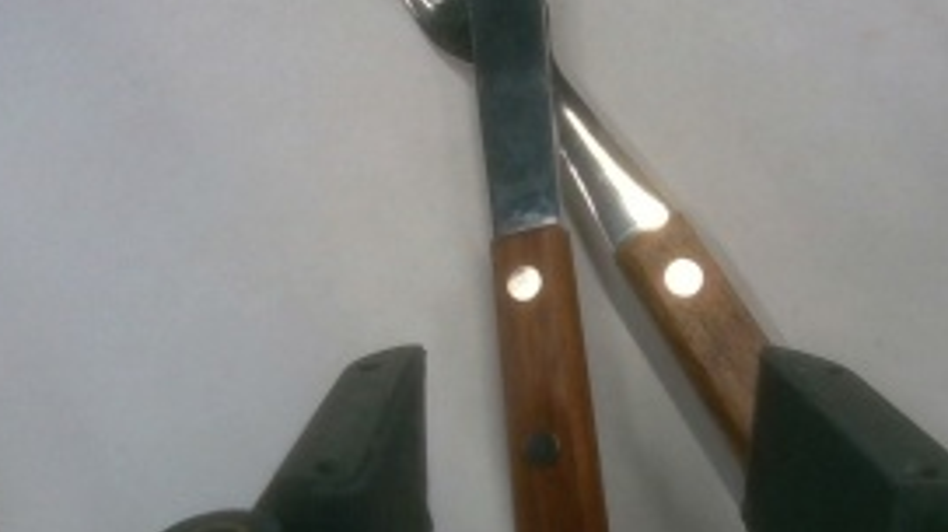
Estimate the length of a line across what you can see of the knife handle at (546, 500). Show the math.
Actual span ≈ 1.3 cm
Edges: (515, 503), (599, 496)
Apparent span = √((599 - 515)² + (503 - 496)²) = 84 px
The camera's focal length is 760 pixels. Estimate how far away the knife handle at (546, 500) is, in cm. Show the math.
Depth = focal length · actual span / apparent span = 760 · 1.3 / 84 = 11.8 cm
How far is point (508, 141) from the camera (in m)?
0.135
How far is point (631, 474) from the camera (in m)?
0.130
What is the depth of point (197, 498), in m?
0.136
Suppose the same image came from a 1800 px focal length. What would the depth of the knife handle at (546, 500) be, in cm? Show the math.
Depth = focal length · actual span / apparent span = 1800 · 1.3 / 84 = 27.9 cm
